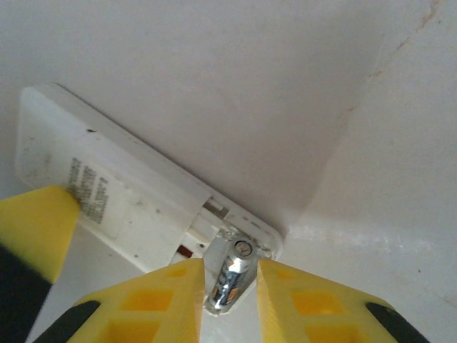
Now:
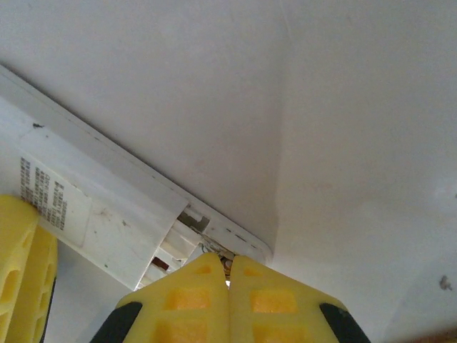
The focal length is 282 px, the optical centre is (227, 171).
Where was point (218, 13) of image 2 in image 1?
[308, 109]
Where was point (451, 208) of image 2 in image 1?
[413, 278]
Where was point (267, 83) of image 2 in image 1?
[323, 164]
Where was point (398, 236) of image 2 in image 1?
[373, 288]
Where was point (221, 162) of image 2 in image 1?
[265, 203]
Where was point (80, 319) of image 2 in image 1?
[56, 292]
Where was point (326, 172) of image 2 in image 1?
[341, 233]
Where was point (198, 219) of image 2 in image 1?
moved
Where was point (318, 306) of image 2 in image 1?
on the gripper
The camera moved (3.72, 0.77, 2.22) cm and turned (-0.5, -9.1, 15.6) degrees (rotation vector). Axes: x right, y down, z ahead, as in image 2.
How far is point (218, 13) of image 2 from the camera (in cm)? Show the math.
In image 1: (308, 109)
Lens distortion: small
Without the rotation = (308, 109) rotated by (0.5, 9.1, -15.6) degrees = (337, 76)
Disparity in x = 337 - 218 = 119 px
Pixels from centre = 337 - 227 = 110 px
Depth = (focal length · move right - pixels from centre · move ahead) / disparity = (282 · 3.72 - 110 · 2.22) / 119 = (1049.04 - 244.2) / 119 = 804.84 / 119 = 6.8 cm
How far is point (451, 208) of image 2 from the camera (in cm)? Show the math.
In image 1: (413, 278)
Lens distortion: small
Without the rotation = (413, 278) rotated by (0.5, 9.1, -15.6) degrees = (511, 222)
Disparity in x = 511 - 451 = 60 px
Pixels from centre = 511 - 227 = 284 px
Depth = (focal length · move right - pixels from centre · move ahead) / disparity = (282 · 3.72 - 284 · 2.22) / 60 = (1049.04 - 630.48) / 60 = 418.56 / 60 = 7.0 cm
